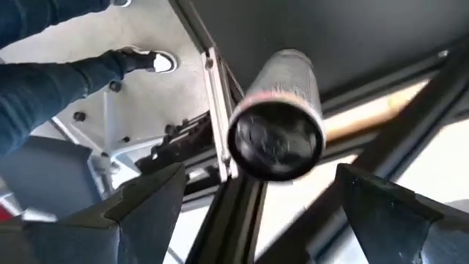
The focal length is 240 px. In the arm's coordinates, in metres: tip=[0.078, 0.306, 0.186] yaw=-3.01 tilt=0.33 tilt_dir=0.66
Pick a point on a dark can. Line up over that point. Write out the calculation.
Dark can: pixel (282, 117)
Going straight down, the gripper lands at: (272, 137)
Offset right in the image ≈ 0.005 m
Offset up in the image ≈ 0.013 m
Image right, in the arm's axes = (cos(yaw), sin(yaw)) = (cos(-3.01), sin(-3.01)) = (-0.991, -0.131)
Image up, in the arm's axes = (-sin(yaw), cos(yaw)) = (0.131, -0.991)
Move = offset right · image right + offset up · image up = 0.005 · (-0.991, -0.131) + 0.013 · (0.131, -0.991) = (-0.003, -0.014) m
New position = tip + move = (0.078, 0.306) + (-0.003, -0.014) = (0.075, 0.292) m
Length of the move = √((-0.003)² + (-0.014)²) = 0.014 m
Lined up before moving (within 0.02 m)? 0.014 < 0.02, so yes
